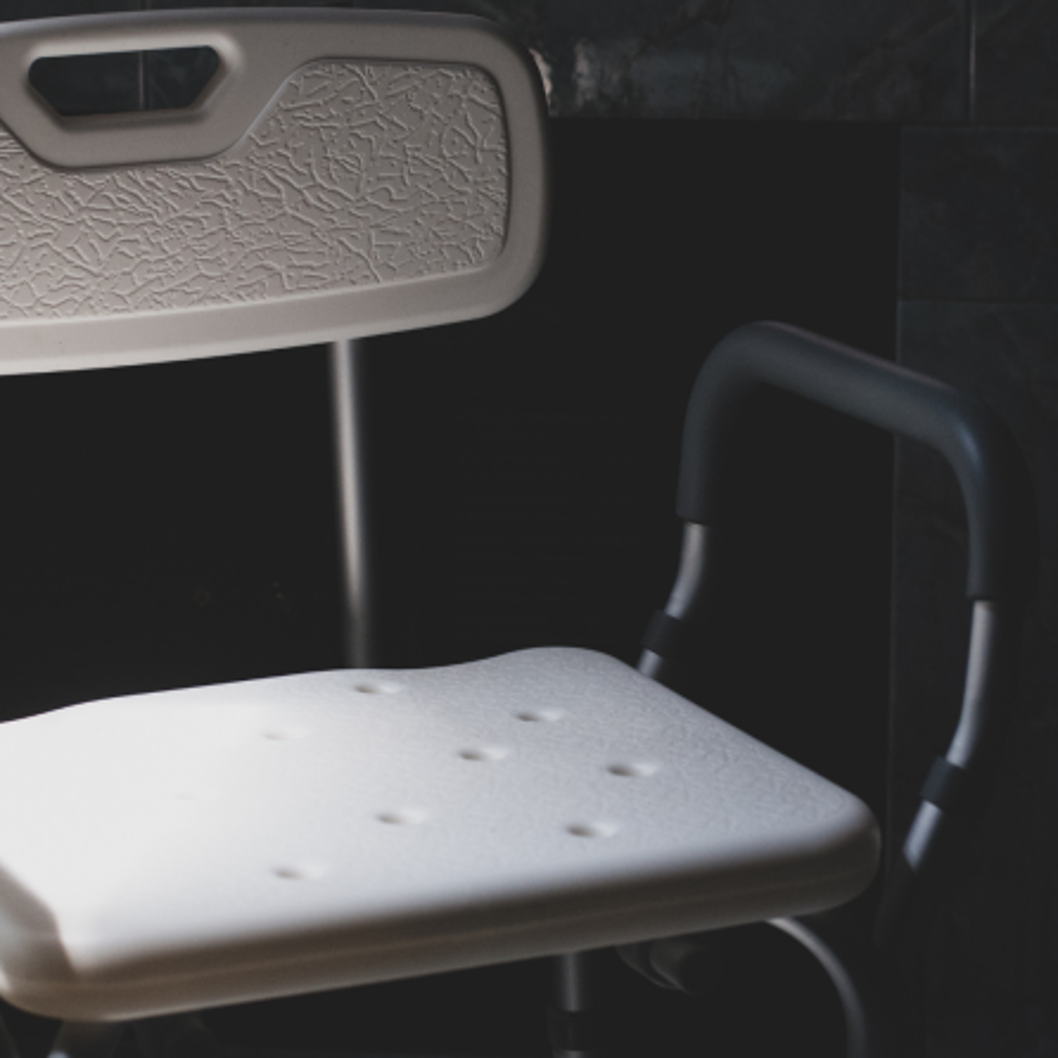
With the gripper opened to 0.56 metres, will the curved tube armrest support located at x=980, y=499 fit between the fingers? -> yes
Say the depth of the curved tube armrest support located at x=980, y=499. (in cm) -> 130.5 centimetres
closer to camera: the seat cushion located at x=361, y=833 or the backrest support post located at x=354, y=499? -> the seat cushion
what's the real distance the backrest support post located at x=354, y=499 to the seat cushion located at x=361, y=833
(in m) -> 0.351 metres
